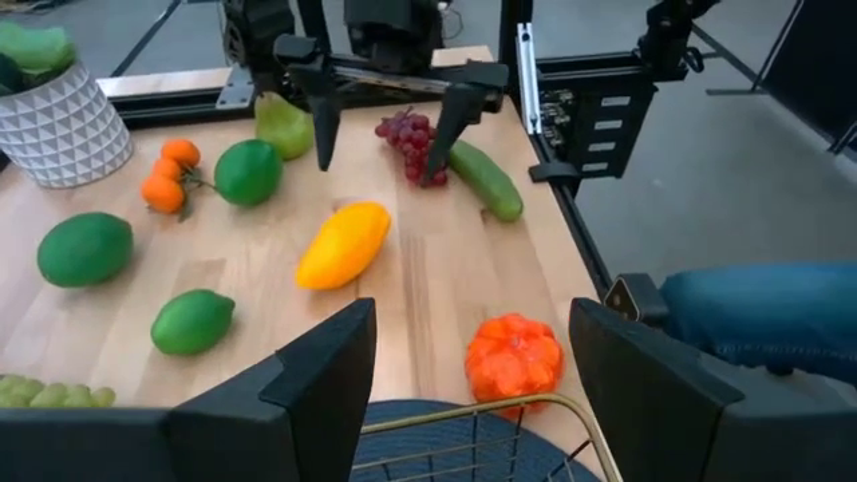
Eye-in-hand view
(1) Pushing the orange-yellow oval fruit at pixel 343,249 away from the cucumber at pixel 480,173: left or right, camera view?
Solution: Left
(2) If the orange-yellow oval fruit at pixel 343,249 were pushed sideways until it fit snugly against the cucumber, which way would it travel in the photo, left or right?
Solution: Right
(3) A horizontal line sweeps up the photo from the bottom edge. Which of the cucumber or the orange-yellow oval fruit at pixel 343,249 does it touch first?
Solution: The orange-yellow oval fruit
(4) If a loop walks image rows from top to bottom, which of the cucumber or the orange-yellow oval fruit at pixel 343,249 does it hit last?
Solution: The orange-yellow oval fruit
